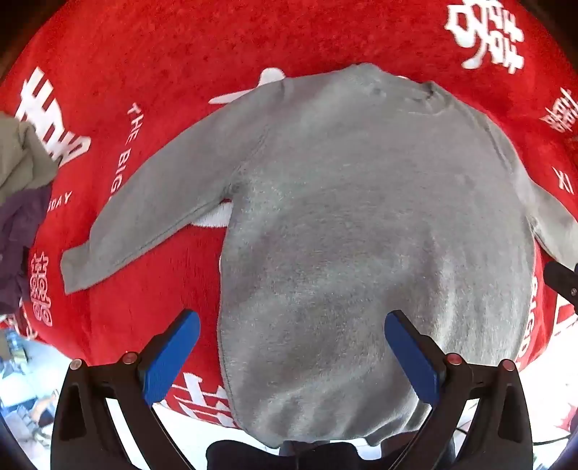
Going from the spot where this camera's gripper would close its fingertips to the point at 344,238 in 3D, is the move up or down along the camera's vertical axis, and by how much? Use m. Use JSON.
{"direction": "up", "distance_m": 0.040}

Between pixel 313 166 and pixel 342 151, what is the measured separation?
0.037 metres

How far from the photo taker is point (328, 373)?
0.180m

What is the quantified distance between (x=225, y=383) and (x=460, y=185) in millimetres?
342

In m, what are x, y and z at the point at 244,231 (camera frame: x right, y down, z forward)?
(-0.043, -0.012, 0.205)

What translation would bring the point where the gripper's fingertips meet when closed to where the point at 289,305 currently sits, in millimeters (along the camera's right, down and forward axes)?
(-1, 19, 63)

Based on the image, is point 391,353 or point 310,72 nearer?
point 391,353

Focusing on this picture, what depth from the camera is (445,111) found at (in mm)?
215

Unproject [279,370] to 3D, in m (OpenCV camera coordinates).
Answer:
(-0.011, 0.120, 0.187)

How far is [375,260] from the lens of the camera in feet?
0.623

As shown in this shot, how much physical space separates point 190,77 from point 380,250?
34.5 cm

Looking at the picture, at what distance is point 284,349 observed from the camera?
189mm

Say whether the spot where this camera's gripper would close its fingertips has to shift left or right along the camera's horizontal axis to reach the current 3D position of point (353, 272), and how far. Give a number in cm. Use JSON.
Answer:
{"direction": "right", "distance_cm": 5.6}

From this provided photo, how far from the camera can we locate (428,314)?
17.2 cm

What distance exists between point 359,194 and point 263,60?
229 millimetres

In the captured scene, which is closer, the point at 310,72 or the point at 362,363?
the point at 362,363

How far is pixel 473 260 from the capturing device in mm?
178

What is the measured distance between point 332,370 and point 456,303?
14.1 centimetres

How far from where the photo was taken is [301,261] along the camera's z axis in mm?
196

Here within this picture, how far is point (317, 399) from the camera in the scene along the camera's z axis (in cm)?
18.3

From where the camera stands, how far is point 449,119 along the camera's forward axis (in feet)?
0.695

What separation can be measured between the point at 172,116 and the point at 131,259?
0.745ft

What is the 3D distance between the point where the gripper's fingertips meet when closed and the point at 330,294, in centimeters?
7.0

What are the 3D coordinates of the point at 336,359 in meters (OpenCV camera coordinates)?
(0.042, 0.105, 0.181)
